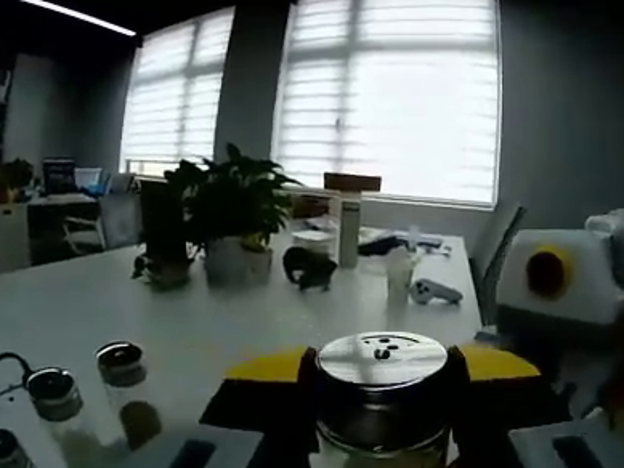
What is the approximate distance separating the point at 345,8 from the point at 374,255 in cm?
210.3

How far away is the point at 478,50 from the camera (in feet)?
6.103

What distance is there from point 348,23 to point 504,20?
3.933 ft

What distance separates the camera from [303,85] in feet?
8.194

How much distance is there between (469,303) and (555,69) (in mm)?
1892

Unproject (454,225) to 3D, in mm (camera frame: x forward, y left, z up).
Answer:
(2103, -946, 50)

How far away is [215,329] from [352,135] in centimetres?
202.6

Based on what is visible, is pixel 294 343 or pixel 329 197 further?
pixel 329 197

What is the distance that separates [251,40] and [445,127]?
6.119 feet

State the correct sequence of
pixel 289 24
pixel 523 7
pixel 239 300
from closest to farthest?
pixel 239 300
pixel 523 7
pixel 289 24

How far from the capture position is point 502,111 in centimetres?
180.3

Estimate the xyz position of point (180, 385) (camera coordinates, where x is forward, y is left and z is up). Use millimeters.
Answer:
(435, 202, -221)

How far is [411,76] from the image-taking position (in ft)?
6.927

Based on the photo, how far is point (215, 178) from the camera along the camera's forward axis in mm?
884

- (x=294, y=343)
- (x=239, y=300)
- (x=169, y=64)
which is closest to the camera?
(x=294, y=343)

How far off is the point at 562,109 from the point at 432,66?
962 mm

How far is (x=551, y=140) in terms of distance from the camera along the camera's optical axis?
5.495ft

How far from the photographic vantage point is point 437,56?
200.5 centimetres

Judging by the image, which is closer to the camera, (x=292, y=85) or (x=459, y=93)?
(x=459, y=93)

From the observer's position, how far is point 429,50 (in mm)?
2024

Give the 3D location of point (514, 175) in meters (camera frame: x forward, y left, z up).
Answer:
(1.833, -1.271, 0.359)

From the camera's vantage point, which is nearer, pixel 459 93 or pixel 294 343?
pixel 294 343

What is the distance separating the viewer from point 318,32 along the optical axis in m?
2.383
